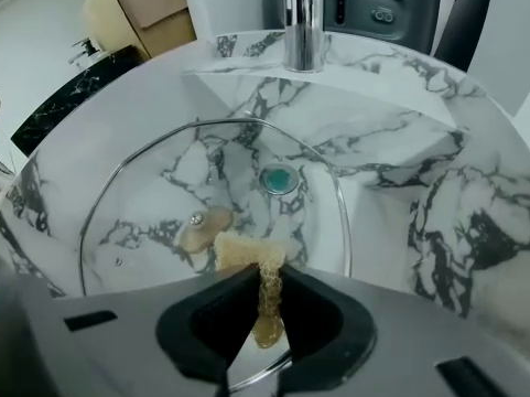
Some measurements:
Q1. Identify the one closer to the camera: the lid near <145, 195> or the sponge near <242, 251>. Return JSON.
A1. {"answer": "sponge"}

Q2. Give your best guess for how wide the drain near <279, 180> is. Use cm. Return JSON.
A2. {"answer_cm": 5.8}

